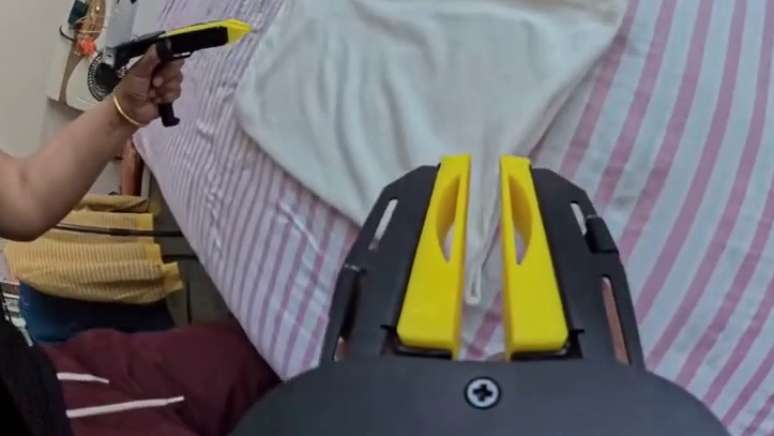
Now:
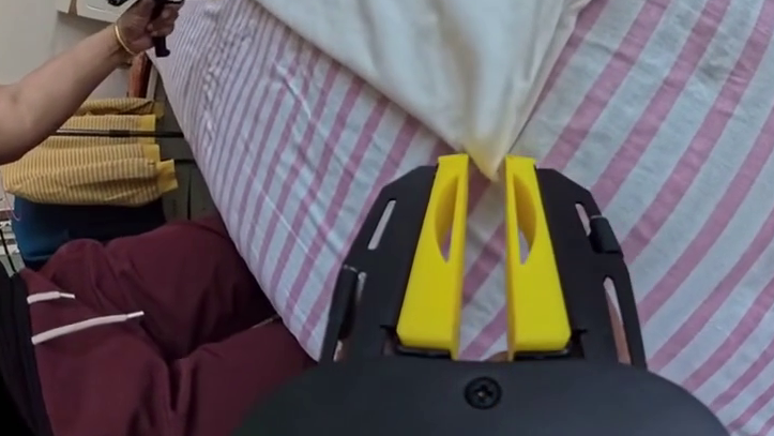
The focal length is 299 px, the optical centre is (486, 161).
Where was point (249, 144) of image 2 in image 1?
[263, 266]
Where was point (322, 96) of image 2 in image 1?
[325, 234]
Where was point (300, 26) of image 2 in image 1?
[297, 172]
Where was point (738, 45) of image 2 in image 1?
[643, 176]
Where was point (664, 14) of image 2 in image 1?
[580, 165]
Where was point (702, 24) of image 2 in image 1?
[611, 167]
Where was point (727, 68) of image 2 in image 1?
[635, 196]
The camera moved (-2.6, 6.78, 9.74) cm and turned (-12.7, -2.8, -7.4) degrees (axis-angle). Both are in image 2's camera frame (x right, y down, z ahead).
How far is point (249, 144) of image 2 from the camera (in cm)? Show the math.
In image 1: (263, 266)
Lens distortion: too large to triangulate
Estimated depth ≈ 38.7 cm
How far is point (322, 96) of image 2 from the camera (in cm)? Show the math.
In image 1: (325, 234)
Lens distortion: too large to triangulate
Estimated depth ≈ 32.3 cm
